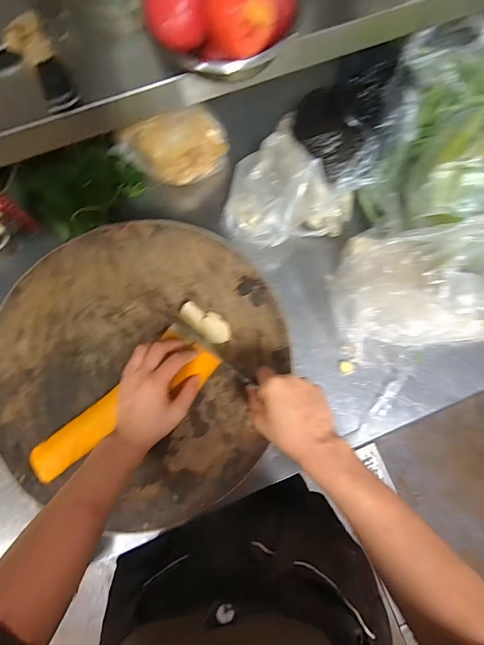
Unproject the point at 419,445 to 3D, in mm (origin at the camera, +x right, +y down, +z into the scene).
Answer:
(640, 445, 1263)

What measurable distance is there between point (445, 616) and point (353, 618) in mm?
158

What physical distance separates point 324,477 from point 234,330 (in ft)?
0.849

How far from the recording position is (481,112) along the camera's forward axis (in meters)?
0.538

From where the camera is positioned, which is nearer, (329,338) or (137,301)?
(137,301)

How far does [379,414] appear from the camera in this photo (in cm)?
59.5

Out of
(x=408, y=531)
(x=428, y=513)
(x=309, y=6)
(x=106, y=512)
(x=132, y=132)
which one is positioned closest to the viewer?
(x=408, y=531)

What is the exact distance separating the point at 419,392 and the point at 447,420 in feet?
2.803

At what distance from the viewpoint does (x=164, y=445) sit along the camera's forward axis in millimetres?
503

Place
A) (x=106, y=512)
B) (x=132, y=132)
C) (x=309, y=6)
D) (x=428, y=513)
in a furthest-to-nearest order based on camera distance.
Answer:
(x=428, y=513) > (x=132, y=132) > (x=309, y=6) > (x=106, y=512)

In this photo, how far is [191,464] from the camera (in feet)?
1.631

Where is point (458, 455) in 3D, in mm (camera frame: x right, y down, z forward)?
(782, 479, 1260)

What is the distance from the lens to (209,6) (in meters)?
0.316

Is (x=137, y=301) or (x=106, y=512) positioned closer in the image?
(x=106, y=512)

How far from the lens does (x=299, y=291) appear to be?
65.6 cm

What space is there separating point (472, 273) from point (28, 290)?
63.5cm

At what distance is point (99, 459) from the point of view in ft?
1.297

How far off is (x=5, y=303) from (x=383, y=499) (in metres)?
0.584

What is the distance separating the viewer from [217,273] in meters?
0.571

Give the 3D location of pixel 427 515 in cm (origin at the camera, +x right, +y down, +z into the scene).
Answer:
(63.9, 66.5, 120.4)

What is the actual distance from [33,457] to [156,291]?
28.6cm

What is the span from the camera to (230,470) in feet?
1.632

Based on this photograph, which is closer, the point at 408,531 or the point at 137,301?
the point at 408,531
